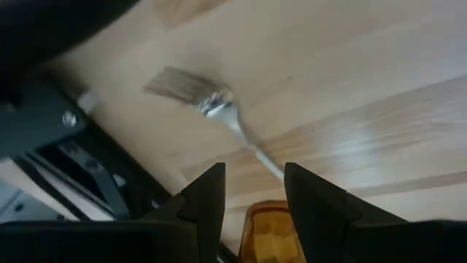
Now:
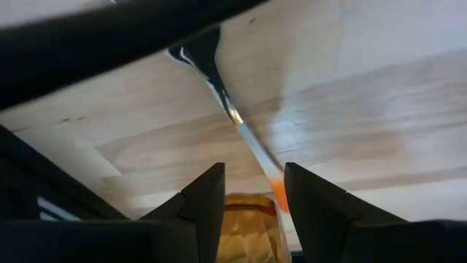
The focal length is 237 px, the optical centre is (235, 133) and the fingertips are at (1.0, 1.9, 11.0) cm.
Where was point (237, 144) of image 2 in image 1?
[257, 165]
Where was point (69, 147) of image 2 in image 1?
[168, 173]
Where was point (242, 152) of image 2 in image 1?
[265, 170]
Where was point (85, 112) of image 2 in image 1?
[177, 150]
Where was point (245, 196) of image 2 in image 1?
[277, 202]
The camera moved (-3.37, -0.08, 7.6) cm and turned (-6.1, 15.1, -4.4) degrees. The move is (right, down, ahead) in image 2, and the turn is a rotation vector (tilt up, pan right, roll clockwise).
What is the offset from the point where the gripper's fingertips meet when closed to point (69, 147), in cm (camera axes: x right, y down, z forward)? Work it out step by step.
Same point in image 1: (168, 173)
Lens distortion: small, but there's too little parallax to triangulate reliably
Depth ≈ 12.2 cm
Right of the camera = (x - centre x) * depth / focal length = (69 - 235) * 12.2 / 237 = -8.5 cm
Down from the camera = (y - centre y) * depth / focal length = (147 - 133) * 12.2 / 237 = 0.7 cm
Offset = (right, down, depth) - fingertips = (-8.5, 0.7, 12.2) - (1.0, 1.9, 11.0) = (-9.5, -1.2, 1.2) cm
If I closed now, would that point be between the fingertips? no
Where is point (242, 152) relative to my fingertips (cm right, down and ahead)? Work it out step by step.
Same point in image 1: (265, 170)
Lens distortion: small
Without the rotation = (265, 170) rotated by (6.1, -15.1, 4.4) degrees = (200, 144)
Parallax in x = 200 - 242 = -42 px
Pixels from centre = 200 - 235 = -35 px
Depth = (focal length * move right - pixels from centre * move ahead) / parallax = (237 * (-3.37) - (-35) * 7.6) / (-42) = (-798.69 - (-266)) / (-42) = -532.69 / (-42) = 12.7 cm
Right of the camera = (x - centre x) * depth / focal length = (242 - 235) * 12.7 / 237 = 0.4 cm
Down from the camera = (y - centre y) * depth / focal length = (152 - 133) * 12.7 / 237 = 1.0 cm
Offset = (right, down, depth) - fingertips = (0.4, 1.0, 12.7) - (1.0, 1.9, 11.0) = (-0.6, -0.9, 1.7) cm
If I closed now, would that point be between the fingertips? no
